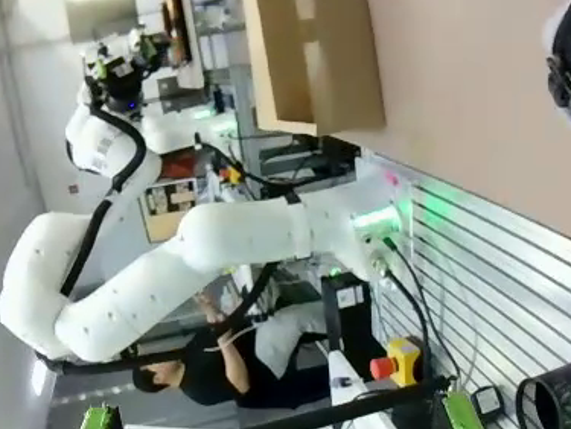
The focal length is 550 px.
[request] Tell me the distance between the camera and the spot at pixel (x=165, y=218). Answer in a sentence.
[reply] The depth of the spot at pixel (x=165, y=218) is 11.3 ft.
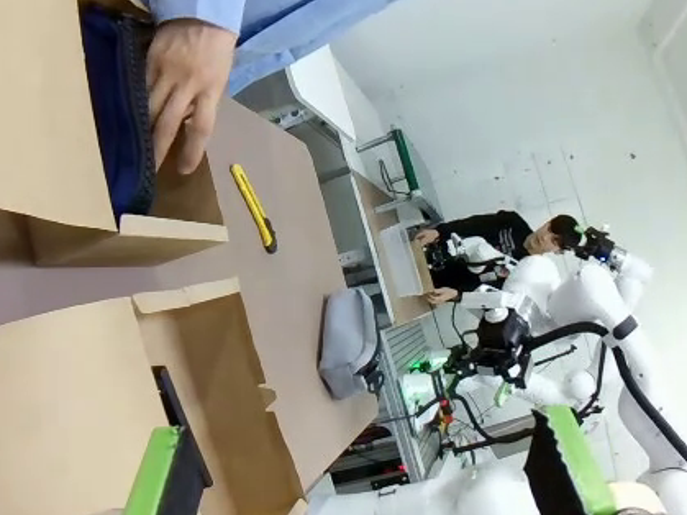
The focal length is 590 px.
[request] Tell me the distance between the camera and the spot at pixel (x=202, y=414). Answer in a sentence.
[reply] The depth of the spot at pixel (x=202, y=414) is 1.9 ft.
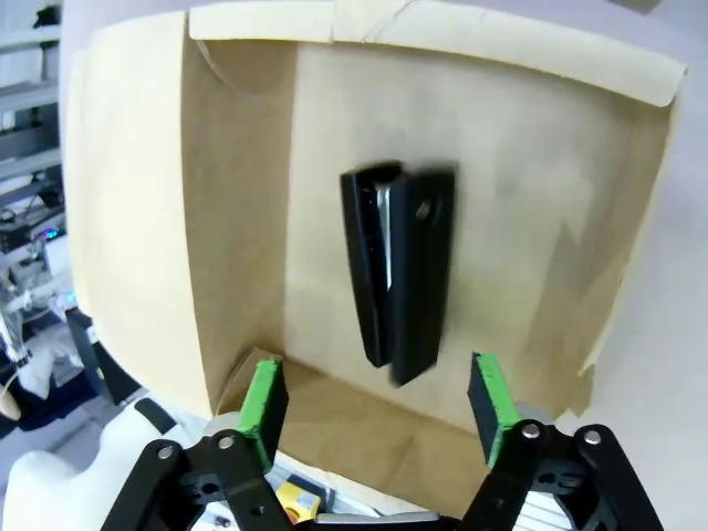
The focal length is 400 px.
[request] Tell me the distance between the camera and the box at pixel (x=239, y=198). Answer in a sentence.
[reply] The depth of the box at pixel (x=239, y=198) is 0.7 ft.
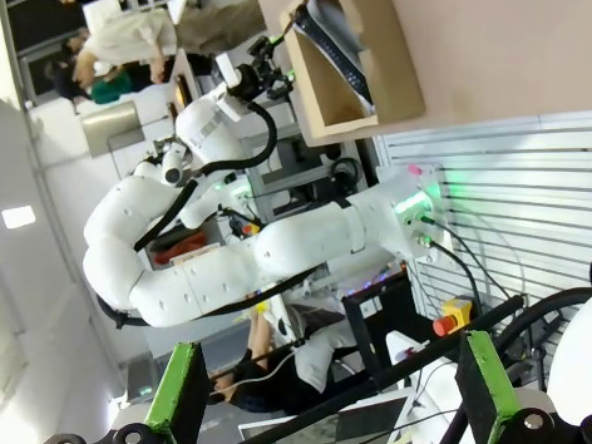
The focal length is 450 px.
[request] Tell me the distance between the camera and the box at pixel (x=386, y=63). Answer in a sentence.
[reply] The depth of the box at pixel (x=386, y=63) is 2.0 ft.
